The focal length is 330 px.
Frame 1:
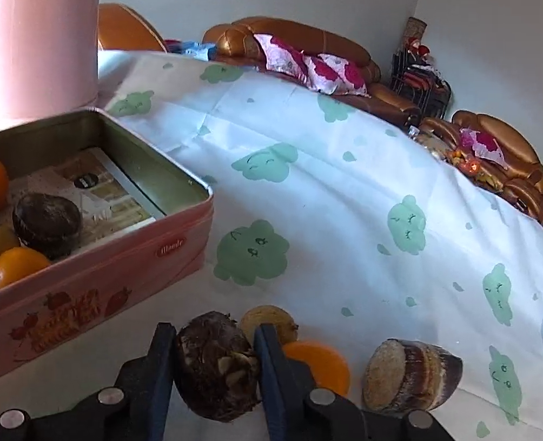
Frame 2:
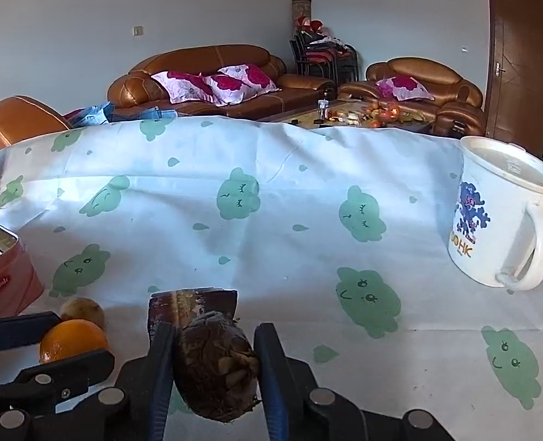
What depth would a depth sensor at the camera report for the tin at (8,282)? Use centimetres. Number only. 17.6
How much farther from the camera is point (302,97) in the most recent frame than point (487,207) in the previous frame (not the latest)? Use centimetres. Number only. 262.4
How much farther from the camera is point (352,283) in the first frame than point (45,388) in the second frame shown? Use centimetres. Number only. 12.5
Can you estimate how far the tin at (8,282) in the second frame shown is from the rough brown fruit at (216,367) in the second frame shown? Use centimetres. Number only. 18.5
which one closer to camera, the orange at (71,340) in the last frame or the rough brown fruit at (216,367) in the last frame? rough brown fruit
